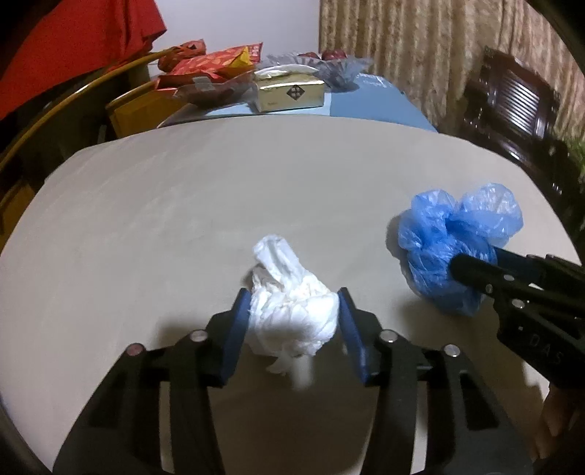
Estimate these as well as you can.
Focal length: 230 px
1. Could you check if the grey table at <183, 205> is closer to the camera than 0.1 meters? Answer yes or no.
No
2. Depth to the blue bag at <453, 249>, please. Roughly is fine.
Maybe 12 centimeters.
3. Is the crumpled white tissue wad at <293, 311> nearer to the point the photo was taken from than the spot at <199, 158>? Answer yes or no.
Yes
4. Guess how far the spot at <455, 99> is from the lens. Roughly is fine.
Estimated at 125 centimeters.
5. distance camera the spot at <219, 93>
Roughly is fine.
The spot at <219, 93> sits about 34 centimeters away.
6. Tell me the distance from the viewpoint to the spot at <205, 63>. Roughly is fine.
Around 35 centimeters.
